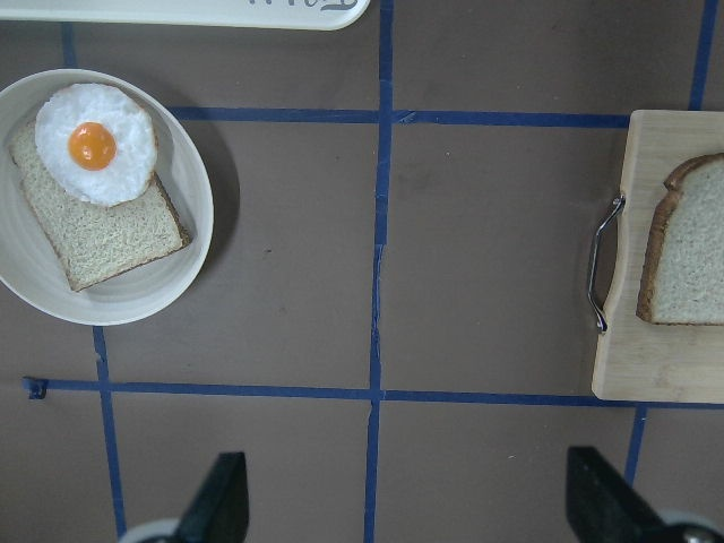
The side offset from the fingertips to the bread @ [682, 277] works out to 23.7 centimetres right.
The side offset from the fingertips to the plate @ [31, 272] works out to 29.1 centimetres left.
The side offset from the fingertips to the egg works out to 21.3 centimetres left.
The gripper, to aim squarely at the egg, must move in the image up.
Per the wrist feed, pointing the jaws at the bread @ [682, 277] needs a move up.
For the fingertips to be even with the plate @ [31, 272], the arm must advance 28.0 centimetres.
On the wrist cam picture, the plate @ [31, 272] is away from where the fingers aim, vertically, by 3.2 centimetres up.
Projected onto the approach axis, the distance from the fingertips to the egg comes to 24.1 centimetres.
